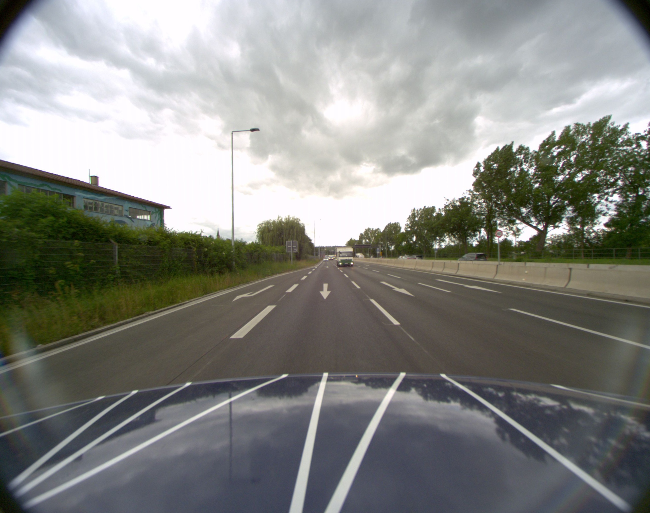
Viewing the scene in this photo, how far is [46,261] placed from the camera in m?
6.81

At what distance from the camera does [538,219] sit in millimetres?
35622

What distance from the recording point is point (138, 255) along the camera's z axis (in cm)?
1009

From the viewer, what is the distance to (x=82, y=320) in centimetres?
565

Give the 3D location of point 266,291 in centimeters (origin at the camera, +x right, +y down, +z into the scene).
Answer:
(-305, 167, 1168)

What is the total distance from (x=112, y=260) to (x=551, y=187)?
4499 centimetres

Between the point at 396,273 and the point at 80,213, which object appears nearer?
the point at 80,213

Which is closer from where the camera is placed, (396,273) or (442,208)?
(396,273)

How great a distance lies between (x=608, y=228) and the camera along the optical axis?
26515mm

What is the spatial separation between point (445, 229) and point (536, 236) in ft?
57.1

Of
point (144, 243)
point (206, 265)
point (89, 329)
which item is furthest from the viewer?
point (206, 265)

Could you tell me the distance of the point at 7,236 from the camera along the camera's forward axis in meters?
5.72

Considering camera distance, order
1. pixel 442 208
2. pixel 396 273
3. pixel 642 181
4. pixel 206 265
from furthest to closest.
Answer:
pixel 442 208, pixel 642 181, pixel 396 273, pixel 206 265

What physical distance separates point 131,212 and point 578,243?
63.6m

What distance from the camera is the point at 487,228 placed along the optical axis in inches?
1788

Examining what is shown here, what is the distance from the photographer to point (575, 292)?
26.0 ft

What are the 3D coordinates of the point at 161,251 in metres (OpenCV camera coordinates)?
(-7.85, -0.34, 10.89)

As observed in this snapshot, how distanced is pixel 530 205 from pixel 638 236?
13492mm

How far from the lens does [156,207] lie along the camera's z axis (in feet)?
97.3

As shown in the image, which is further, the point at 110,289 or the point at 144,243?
the point at 144,243

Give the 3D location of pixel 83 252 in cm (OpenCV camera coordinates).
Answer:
(-828, -23, 779)

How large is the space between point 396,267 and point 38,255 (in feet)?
86.9

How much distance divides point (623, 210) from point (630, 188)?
2.99 metres
